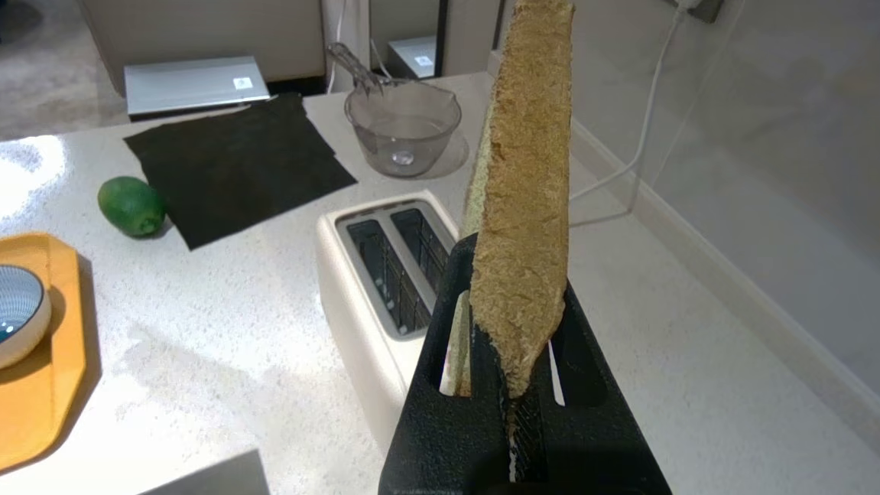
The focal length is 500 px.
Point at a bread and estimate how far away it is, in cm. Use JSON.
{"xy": [521, 247], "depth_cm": 8.9}
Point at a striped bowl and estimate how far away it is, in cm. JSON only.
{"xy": [4, 293], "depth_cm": 49.9}
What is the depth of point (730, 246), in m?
0.639
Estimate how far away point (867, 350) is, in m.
0.529
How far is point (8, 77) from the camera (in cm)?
223.4
